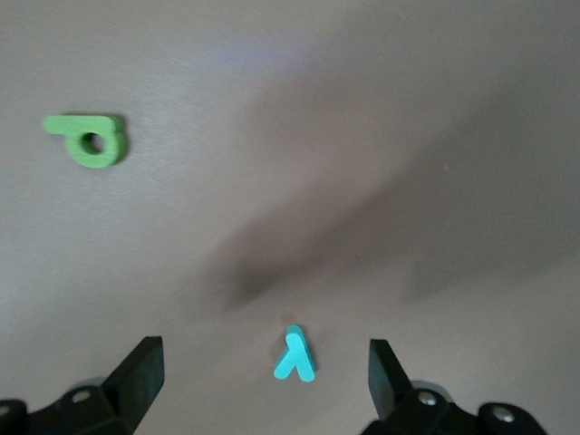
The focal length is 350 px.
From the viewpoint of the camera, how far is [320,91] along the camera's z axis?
16.1 cm

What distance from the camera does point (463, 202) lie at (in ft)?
0.576

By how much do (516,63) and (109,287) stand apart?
0.233 m

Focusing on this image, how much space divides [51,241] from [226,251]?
0.310 feet

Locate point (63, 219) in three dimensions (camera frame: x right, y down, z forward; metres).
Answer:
(-0.120, 0.000, 0.183)

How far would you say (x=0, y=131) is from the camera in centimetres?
17.0

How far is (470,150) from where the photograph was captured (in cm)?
16.7

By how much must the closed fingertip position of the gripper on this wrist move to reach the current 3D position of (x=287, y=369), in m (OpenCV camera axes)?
(0.008, 0.026, 0.035)

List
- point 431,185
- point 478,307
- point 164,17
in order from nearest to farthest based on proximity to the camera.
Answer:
point 164,17
point 431,185
point 478,307

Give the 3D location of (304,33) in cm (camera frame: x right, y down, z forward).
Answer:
(0.6, -8.2, 15.4)

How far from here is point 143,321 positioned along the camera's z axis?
7.90 inches

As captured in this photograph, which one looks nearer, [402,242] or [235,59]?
[235,59]

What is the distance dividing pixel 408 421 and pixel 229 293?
0.121m

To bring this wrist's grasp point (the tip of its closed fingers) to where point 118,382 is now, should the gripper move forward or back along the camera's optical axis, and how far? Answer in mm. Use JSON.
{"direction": "back", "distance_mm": 50}

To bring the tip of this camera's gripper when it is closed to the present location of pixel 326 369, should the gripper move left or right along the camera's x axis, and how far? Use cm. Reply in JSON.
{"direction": "right", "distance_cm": 3.1}

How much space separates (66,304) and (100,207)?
0.215 feet

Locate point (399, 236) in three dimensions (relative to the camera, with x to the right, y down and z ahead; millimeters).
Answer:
(55, 9, 182)

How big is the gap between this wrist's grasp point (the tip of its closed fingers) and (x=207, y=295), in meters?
0.050

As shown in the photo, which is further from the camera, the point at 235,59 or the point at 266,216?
the point at 266,216

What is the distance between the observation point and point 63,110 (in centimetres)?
16.6

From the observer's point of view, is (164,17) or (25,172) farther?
(25,172)

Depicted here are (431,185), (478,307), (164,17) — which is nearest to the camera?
(164,17)

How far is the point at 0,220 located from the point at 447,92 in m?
0.234

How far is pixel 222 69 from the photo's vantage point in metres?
0.159

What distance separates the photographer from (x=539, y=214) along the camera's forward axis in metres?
0.176

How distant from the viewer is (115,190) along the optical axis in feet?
0.582

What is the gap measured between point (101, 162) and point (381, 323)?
6.65 inches
